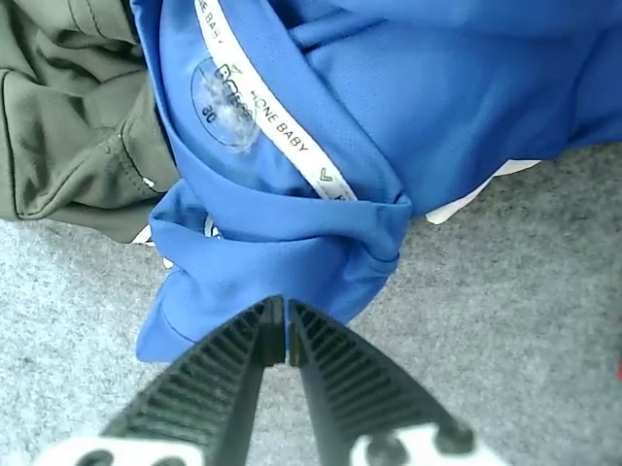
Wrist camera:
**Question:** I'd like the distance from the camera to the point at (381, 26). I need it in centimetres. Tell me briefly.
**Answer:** Estimated at 14.2 cm.

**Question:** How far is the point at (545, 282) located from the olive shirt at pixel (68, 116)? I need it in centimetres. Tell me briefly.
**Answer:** Close to 22.6 cm.

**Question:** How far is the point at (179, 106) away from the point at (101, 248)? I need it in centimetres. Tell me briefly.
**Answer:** Somewhere around 12.5 cm.

